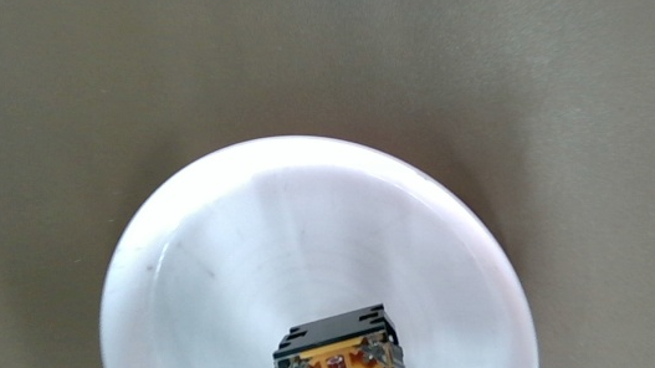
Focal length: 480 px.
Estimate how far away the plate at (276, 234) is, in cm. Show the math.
Physical size ≈ 17.4 cm
Edges: (104, 296), (523, 290)
Size in the image = √((523 − 104)² + (296 − 290)²) = 419 px
Distance = focal length × physical size ÷ size in the image = 480 × 17.4 ÷ 419 = 19.9 cm
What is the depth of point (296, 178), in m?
0.191
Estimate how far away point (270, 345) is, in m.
0.212
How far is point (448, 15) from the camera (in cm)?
18.0
